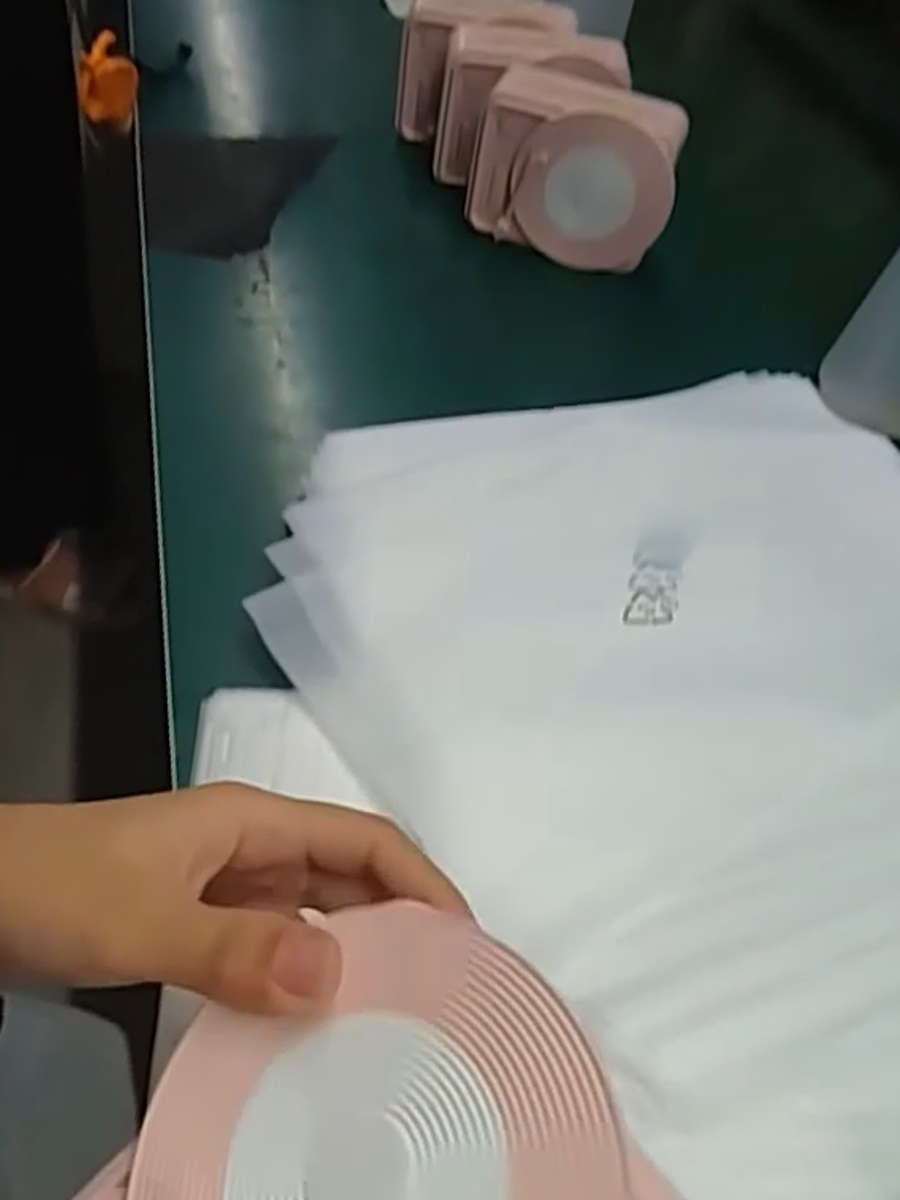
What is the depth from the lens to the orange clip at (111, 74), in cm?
68.3
